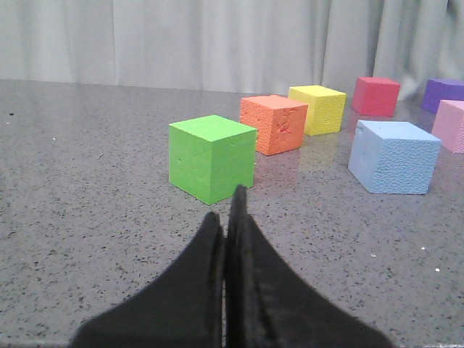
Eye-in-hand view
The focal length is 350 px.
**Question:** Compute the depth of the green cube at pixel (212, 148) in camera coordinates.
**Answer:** 300 mm

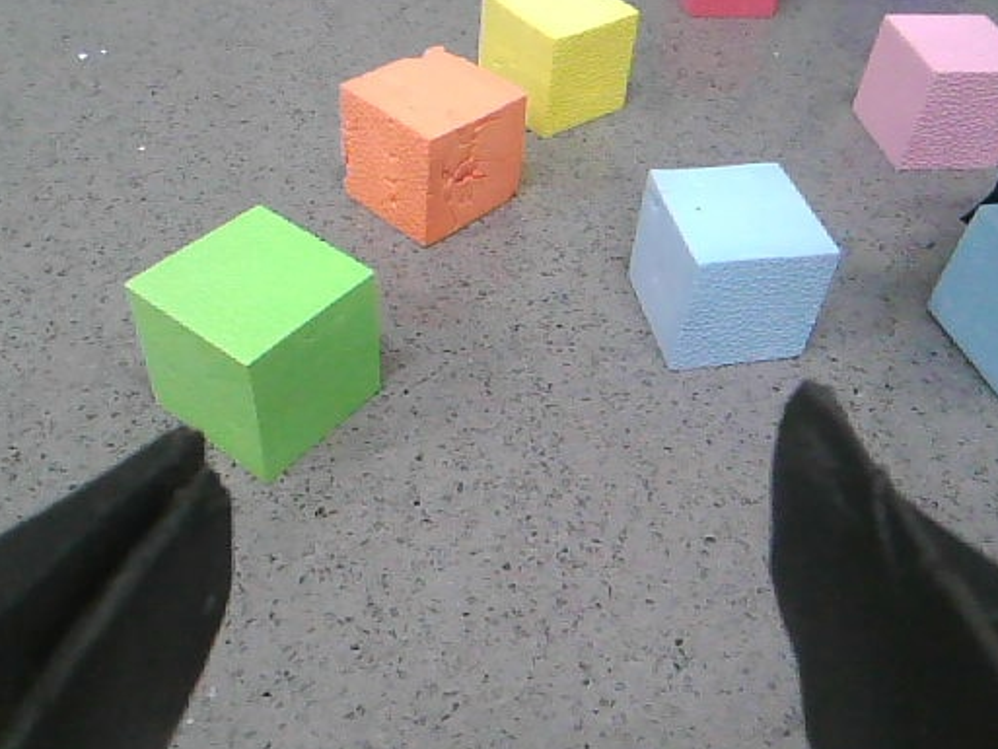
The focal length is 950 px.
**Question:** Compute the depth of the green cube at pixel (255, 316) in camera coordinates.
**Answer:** 317 mm

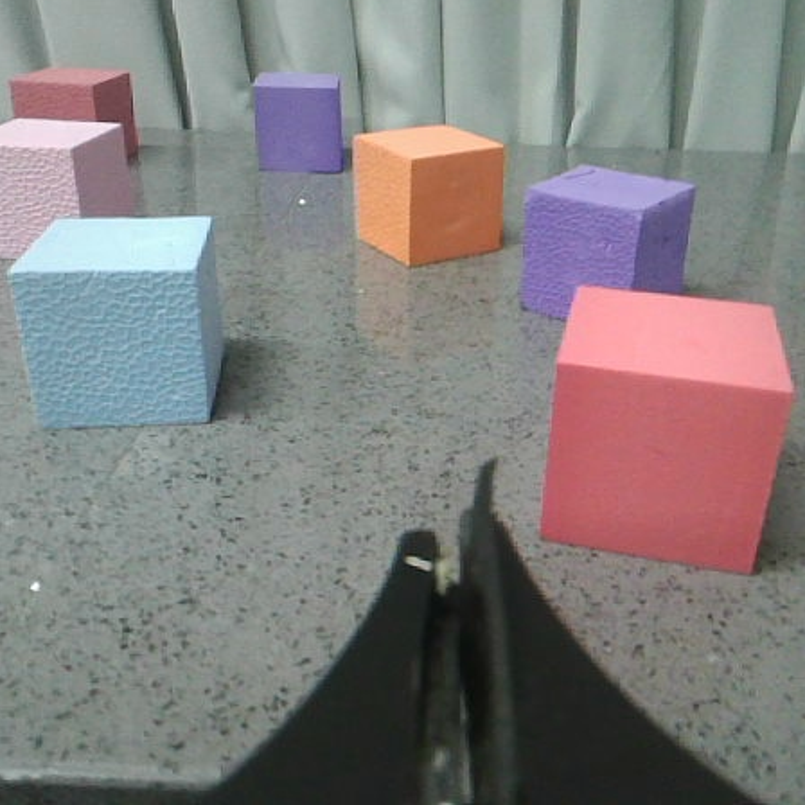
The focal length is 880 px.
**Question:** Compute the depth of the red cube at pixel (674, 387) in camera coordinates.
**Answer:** 234 mm

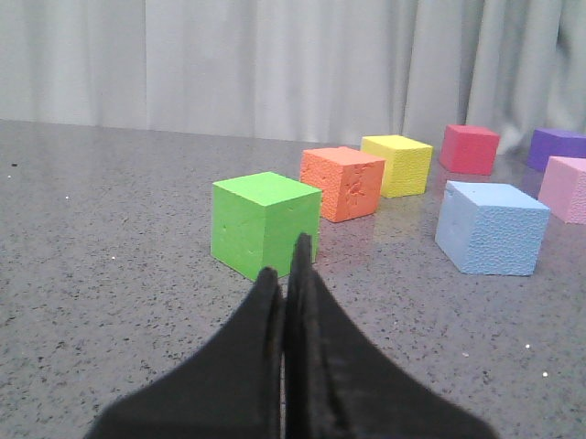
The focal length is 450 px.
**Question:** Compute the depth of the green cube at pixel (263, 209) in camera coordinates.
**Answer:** 304 mm

